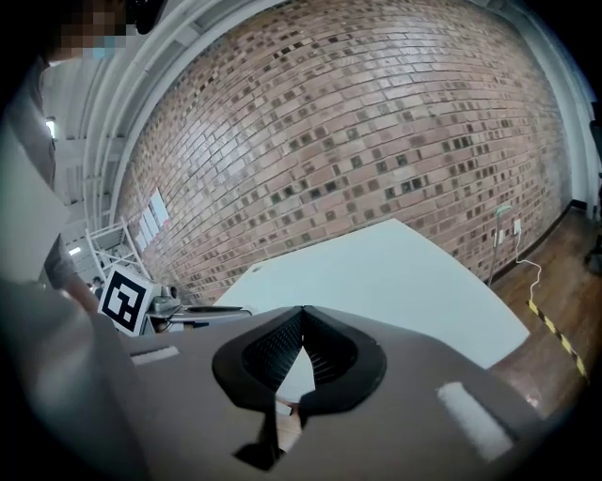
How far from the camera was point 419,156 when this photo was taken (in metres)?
0.457

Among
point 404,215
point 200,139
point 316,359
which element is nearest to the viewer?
point 316,359

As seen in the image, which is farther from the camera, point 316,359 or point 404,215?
point 404,215

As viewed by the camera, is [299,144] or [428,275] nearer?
[428,275]

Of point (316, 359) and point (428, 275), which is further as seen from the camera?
point (428, 275)

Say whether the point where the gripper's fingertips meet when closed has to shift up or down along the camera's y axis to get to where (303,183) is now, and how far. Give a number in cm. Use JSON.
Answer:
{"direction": "up", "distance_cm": 29.5}

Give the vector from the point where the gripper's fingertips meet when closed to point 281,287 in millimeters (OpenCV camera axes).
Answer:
(-63, 113, 350)

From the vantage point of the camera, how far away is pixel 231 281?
93.2cm

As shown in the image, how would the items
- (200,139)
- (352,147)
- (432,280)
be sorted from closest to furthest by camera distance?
(432,280), (352,147), (200,139)

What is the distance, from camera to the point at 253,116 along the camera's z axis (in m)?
0.546

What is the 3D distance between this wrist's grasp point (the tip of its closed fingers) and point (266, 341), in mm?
48

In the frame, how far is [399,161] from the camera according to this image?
48.9 centimetres

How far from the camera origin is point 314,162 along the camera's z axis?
1.881 ft

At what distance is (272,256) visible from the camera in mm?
780

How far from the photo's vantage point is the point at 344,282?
0.343 metres

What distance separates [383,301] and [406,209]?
1.654 ft

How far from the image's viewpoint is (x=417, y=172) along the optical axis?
48.2 cm

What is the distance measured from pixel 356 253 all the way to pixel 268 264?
0.444 meters

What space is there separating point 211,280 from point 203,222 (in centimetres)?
48.5

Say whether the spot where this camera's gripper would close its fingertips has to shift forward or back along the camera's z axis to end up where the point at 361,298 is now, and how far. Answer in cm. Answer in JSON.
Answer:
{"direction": "forward", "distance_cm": 16.2}

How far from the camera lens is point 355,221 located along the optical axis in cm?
61.8

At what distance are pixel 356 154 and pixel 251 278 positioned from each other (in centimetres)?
71.6

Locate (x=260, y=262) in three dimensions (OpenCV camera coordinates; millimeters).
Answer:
(-247, 146, 795)

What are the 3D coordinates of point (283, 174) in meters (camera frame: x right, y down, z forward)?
(-0.088, -0.292, 0.618)

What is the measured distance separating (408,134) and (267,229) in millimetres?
801

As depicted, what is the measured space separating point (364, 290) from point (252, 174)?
0.681 m

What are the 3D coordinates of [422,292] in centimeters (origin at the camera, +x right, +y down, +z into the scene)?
(21.5, 9.9, 20.0)
